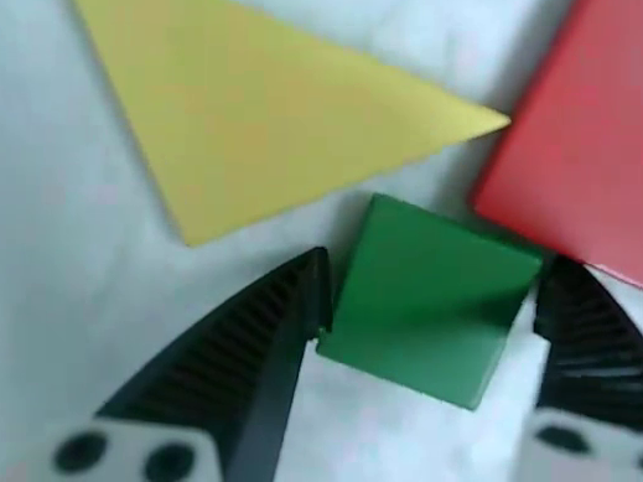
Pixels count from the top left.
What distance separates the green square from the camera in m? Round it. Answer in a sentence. The z-distance from the camera to the green square is 0.12 m.
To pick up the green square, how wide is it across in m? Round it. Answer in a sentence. Edge to edge, the green square spans 0.04 m.
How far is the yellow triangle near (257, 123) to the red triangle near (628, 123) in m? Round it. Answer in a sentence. The 3D distance between the yellow triangle near (257, 123) and the red triangle near (628, 123) comes to 0.08 m.
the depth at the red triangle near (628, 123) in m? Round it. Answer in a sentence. The camera sees the red triangle near (628, 123) at a depth of 0.11 m.
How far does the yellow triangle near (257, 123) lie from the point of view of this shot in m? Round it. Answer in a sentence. The yellow triangle near (257, 123) is at a depth of 0.12 m.
